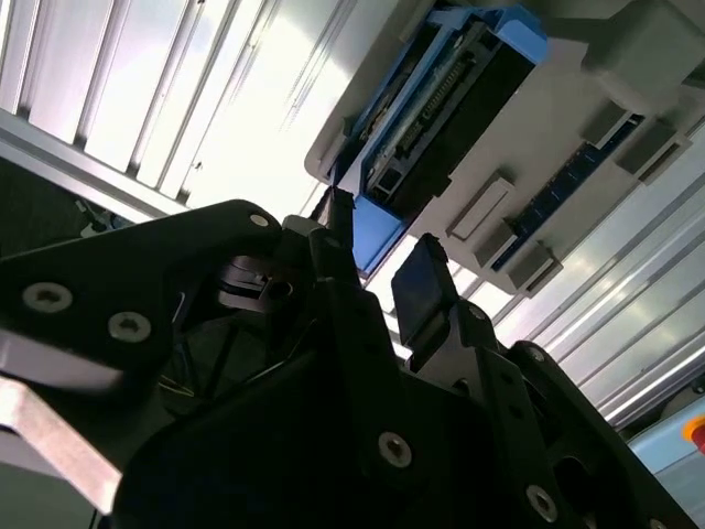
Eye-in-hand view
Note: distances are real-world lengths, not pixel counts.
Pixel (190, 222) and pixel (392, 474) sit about 69 mm from each other.
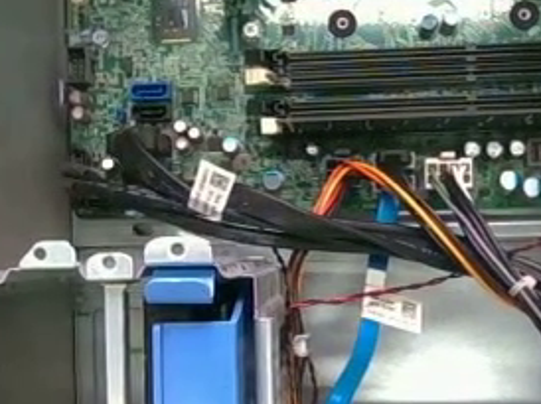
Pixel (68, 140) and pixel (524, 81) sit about 196 mm from each other.
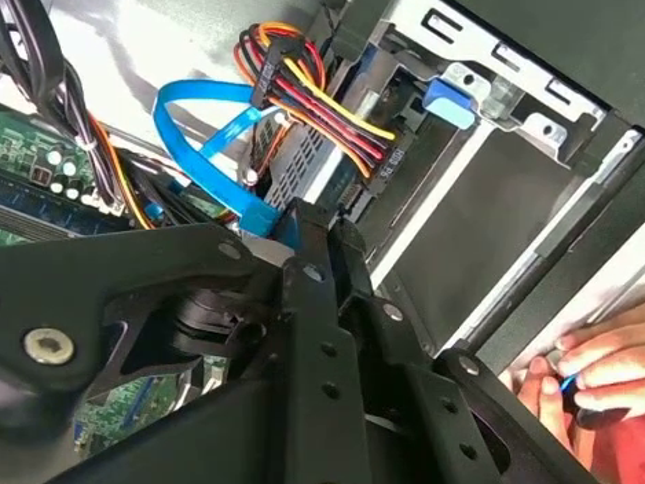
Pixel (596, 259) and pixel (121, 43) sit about 262 mm from each other.
